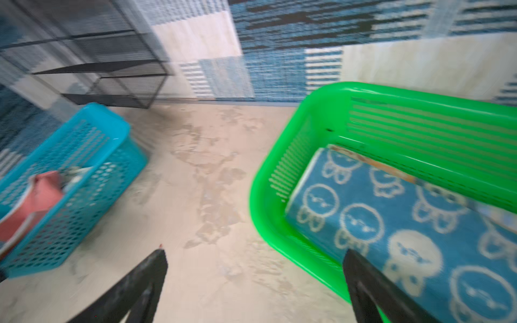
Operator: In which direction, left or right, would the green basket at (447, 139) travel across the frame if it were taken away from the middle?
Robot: right
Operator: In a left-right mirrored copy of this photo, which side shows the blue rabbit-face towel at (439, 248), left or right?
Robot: left
